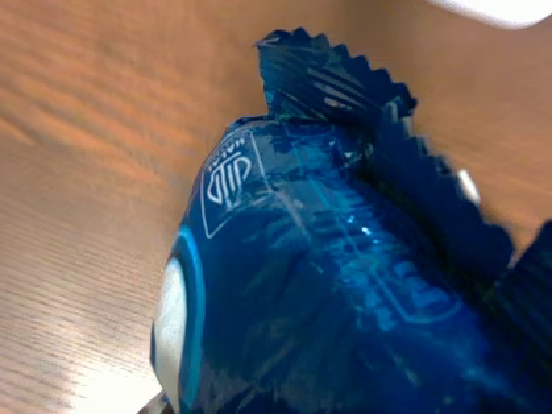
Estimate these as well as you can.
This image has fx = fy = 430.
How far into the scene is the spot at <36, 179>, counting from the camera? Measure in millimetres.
255
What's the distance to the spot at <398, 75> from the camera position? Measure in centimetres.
29.0
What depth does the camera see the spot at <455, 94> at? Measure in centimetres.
29.6
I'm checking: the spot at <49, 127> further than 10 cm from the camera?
Yes.
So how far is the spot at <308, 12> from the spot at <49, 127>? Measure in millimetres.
180
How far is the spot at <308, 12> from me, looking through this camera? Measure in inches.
11.1
